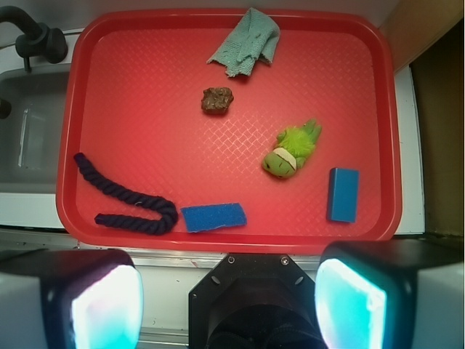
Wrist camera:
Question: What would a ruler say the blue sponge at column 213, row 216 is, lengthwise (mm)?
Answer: about 69 millimeters

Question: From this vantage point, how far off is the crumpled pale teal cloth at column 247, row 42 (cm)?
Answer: about 29.1 centimeters

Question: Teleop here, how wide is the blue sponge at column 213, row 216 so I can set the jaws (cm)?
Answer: about 2.7 centimeters

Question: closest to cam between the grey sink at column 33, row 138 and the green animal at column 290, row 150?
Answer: the green animal

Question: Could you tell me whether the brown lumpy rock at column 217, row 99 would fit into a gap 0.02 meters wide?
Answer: nope

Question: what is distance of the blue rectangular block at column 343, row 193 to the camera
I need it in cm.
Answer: about 27.7 centimeters

